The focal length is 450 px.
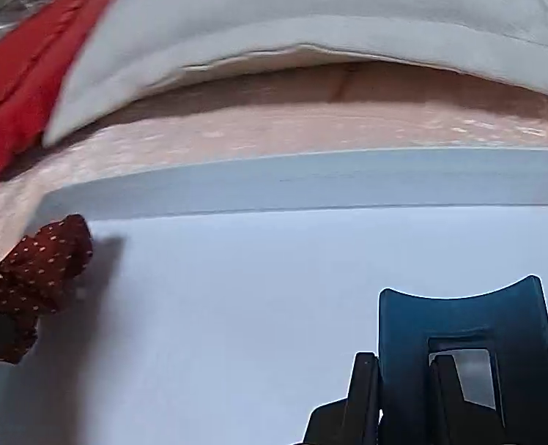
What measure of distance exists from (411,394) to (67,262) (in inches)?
7.72

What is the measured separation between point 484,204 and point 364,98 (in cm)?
11.2

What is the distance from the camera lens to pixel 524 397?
0.091 metres

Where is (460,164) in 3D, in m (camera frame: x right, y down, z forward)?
(0.077, -0.025, 0.177)

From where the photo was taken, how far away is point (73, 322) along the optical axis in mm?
241

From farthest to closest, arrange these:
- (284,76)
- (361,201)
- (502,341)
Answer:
(284,76), (361,201), (502,341)

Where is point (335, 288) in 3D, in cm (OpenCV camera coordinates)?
(2.6, 2.8, 19.1)

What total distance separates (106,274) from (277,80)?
0.568ft

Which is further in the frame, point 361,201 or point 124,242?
point 124,242

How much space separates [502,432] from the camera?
2.92 inches

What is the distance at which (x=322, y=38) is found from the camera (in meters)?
0.222

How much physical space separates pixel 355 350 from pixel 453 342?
0.062 meters

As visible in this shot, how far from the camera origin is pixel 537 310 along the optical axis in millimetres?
104

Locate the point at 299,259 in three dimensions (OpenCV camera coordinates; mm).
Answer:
(12, 17, 208)

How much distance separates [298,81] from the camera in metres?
0.303

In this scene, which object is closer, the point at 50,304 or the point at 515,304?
the point at 515,304

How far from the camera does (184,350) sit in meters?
0.200

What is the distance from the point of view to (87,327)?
234 mm

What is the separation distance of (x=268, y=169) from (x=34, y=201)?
0.775 ft

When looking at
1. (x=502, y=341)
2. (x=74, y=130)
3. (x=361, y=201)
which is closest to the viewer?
(x=502, y=341)

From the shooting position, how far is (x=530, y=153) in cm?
16.0

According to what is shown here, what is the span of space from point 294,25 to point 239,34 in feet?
0.118

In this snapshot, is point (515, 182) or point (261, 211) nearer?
point (515, 182)
